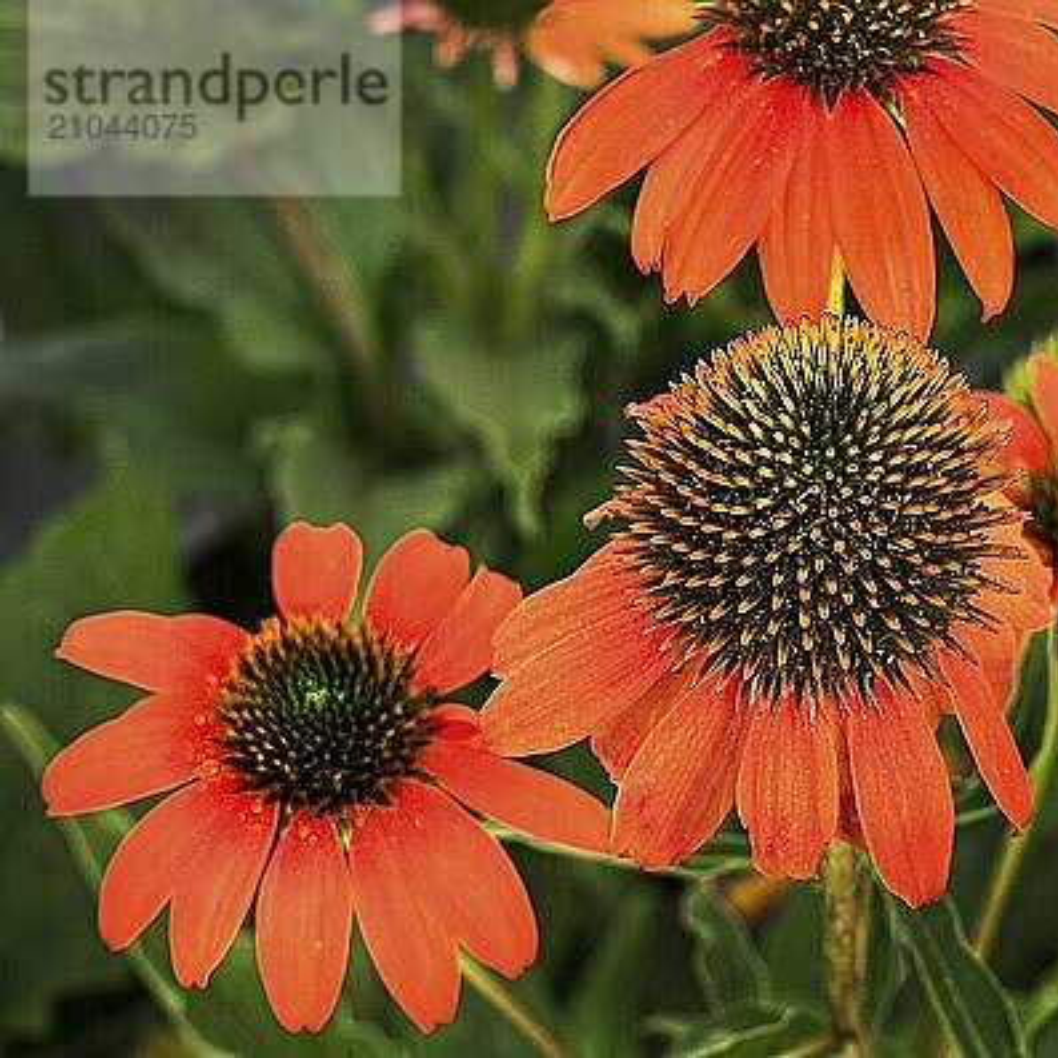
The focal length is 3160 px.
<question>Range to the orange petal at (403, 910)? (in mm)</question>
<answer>about 366 mm</answer>
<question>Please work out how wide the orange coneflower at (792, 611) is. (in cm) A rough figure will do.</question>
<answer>about 6 cm</answer>
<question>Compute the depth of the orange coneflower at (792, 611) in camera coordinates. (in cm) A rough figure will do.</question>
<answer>about 35 cm</answer>
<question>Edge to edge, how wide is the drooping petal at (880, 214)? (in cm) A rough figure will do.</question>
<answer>about 1 cm</answer>
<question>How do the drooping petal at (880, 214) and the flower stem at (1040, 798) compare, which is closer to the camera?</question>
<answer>the drooping petal</answer>
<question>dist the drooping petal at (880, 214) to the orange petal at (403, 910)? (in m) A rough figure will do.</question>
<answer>about 0.10 m</answer>
